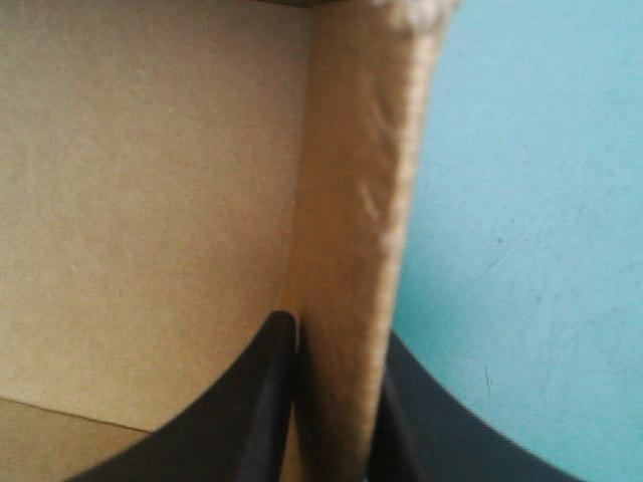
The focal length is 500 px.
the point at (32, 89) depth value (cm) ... 20.5
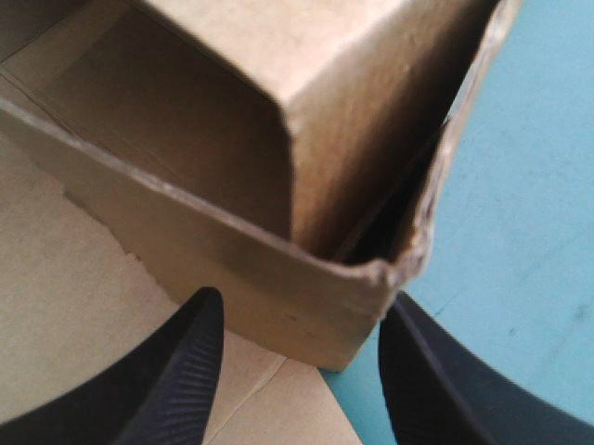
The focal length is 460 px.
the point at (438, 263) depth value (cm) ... 25.1
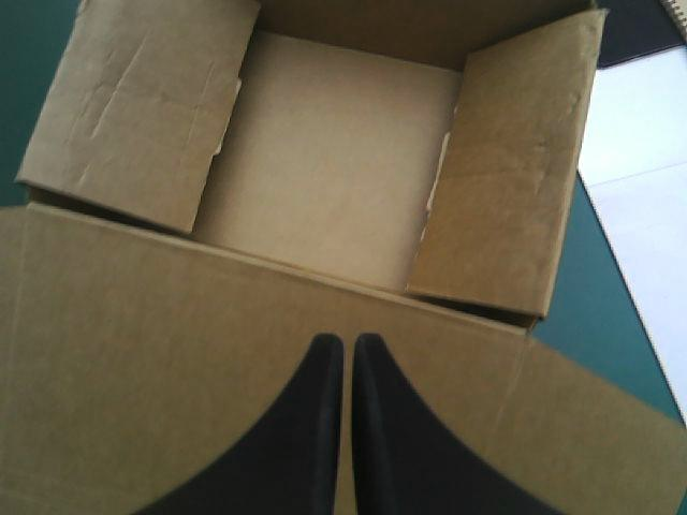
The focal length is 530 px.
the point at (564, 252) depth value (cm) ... 37.3
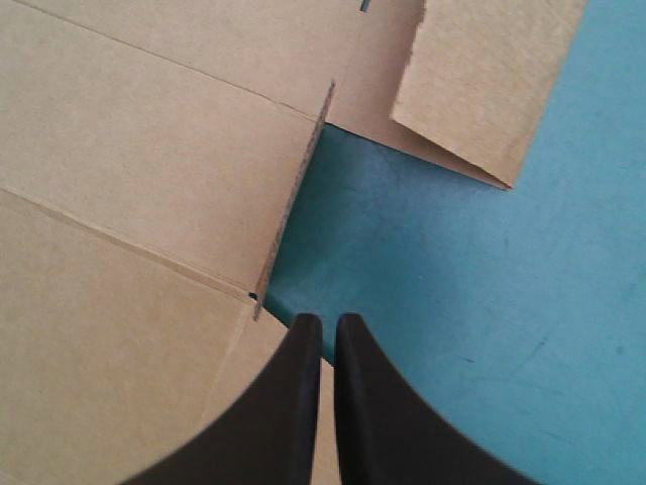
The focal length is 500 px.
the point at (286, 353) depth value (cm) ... 9.7
